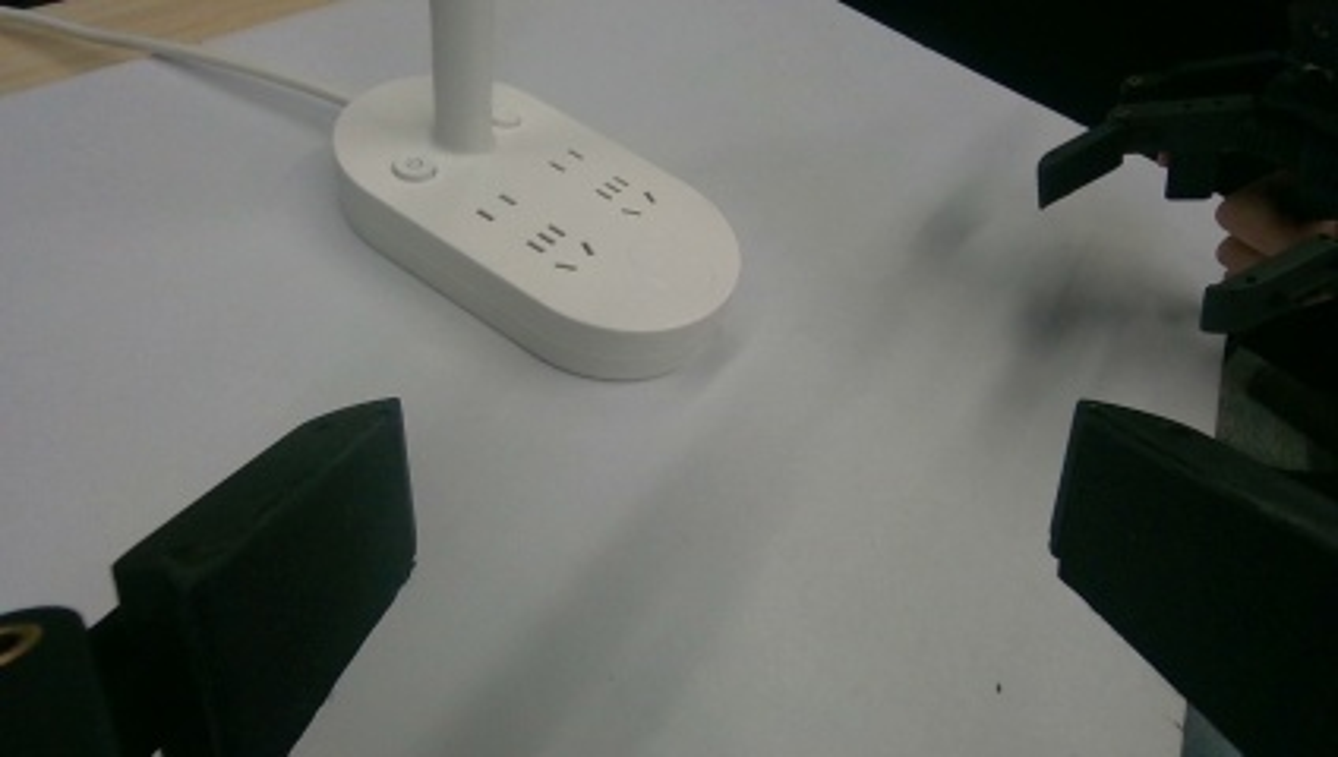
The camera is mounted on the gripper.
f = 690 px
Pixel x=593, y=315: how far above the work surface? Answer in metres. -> 0.031 metres.
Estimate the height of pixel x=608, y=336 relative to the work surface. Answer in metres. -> 0.027 metres.
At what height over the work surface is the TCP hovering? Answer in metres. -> 0.119 metres.
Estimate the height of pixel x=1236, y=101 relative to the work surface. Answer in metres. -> 0.112 metres.
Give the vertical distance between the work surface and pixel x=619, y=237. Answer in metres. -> 0.030 metres.
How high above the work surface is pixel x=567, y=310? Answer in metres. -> 0.031 metres.
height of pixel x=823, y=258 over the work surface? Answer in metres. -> 0.000 metres.
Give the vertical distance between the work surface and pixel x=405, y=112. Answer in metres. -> 0.030 metres.
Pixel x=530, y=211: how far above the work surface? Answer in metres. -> 0.030 metres.
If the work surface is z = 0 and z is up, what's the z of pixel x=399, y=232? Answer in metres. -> 0.020 metres.
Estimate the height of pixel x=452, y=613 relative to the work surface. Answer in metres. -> 0.000 metres.
